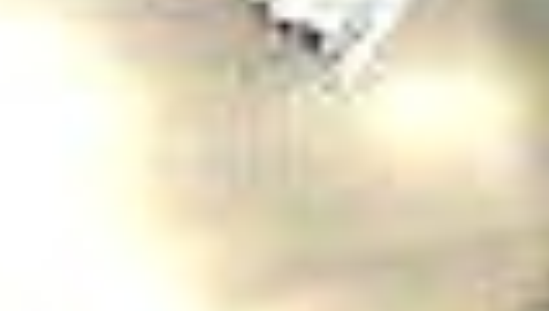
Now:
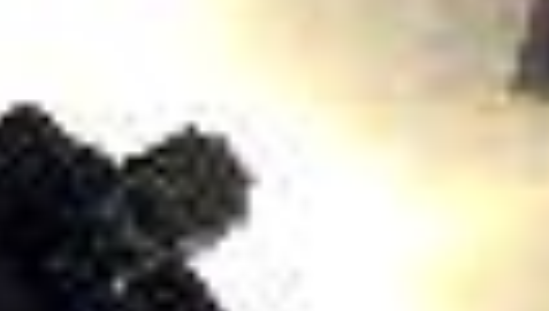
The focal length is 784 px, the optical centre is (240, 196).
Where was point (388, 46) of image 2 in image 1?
out of view
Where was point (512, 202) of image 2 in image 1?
[190, 140]
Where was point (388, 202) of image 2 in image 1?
[52, 110]
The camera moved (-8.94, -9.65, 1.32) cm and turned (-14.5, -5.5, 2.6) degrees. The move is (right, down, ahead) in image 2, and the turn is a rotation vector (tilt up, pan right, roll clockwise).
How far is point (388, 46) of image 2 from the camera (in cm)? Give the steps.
In image 1: out of view, so can't triangulate
Depth: about 22.4 cm
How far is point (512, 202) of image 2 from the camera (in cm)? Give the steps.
In image 1: (190, 140)
Lens distortion: too large to triangulate
Depth: about 26.8 cm
